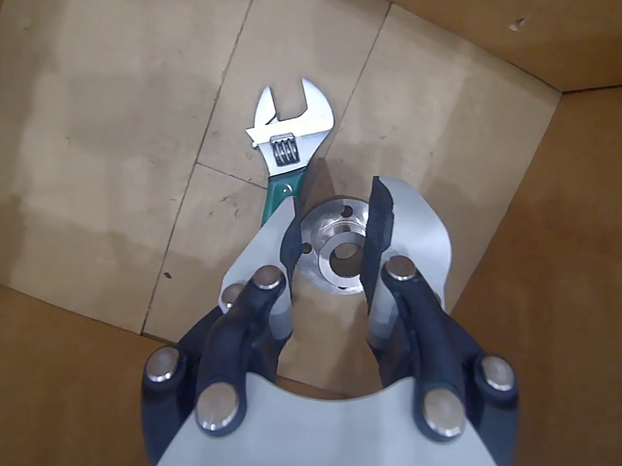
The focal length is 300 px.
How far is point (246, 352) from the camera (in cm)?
6.9
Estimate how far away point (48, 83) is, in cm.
13.7
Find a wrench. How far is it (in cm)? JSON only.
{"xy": [288, 145], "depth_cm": 14.7}
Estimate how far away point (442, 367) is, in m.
0.06
